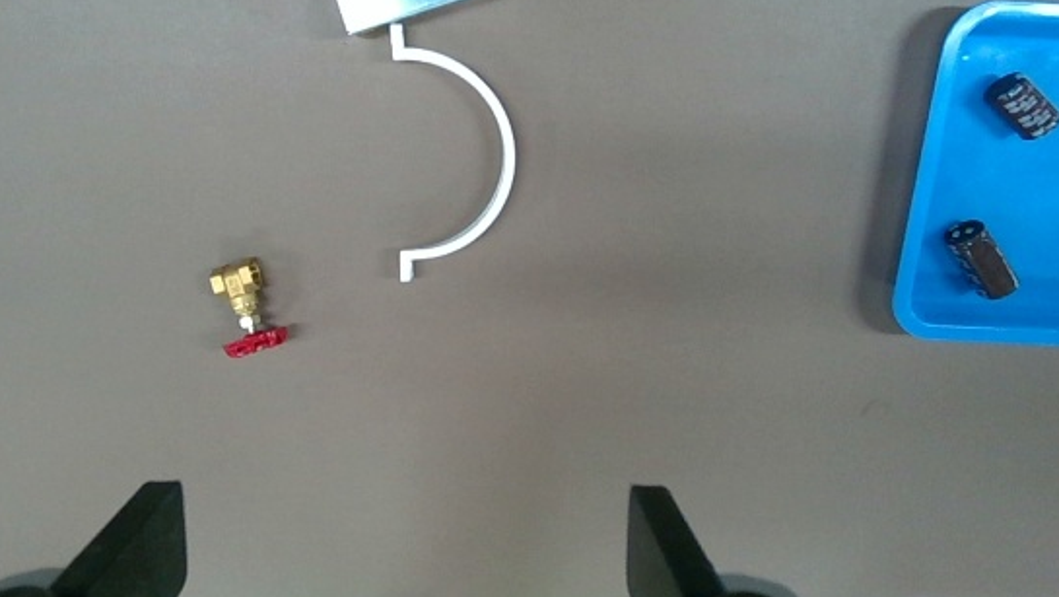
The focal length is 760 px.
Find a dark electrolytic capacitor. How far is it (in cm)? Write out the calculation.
Position in the image: (966, 238)
Opposite edges: (958, 224), (1004, 296)
Apparent size = sqrt((1004 - 958)^2 + (296 - 224)^2) = 85 px
Physical size ≈ 6.9 cm
Distance from the camera = focal length * physical size / apparent size = 760 * 6.9 / 85 = 61.7 cm
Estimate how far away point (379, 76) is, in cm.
58.5
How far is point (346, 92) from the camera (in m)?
0.59
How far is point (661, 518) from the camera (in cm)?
13.4
